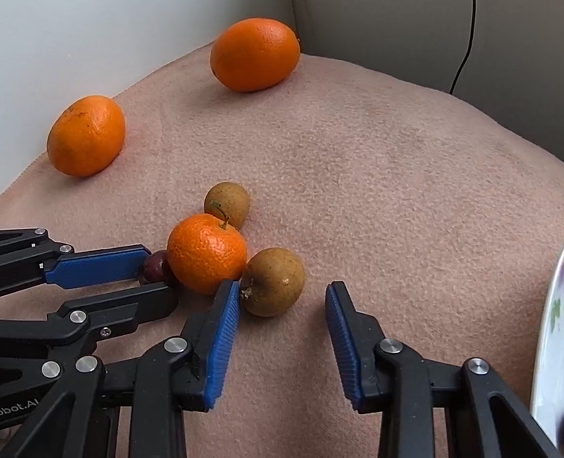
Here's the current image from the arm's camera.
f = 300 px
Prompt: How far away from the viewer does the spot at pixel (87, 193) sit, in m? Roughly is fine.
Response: around 0.20 m

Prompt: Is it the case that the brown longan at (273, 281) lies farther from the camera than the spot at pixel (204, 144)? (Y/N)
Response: N

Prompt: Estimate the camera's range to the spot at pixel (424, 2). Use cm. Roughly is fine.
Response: around 24 cm

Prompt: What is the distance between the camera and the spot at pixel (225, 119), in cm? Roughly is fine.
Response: around 22 cm

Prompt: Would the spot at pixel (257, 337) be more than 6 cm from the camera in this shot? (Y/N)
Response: Y

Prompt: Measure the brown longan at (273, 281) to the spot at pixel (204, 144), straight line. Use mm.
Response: around 129 mm

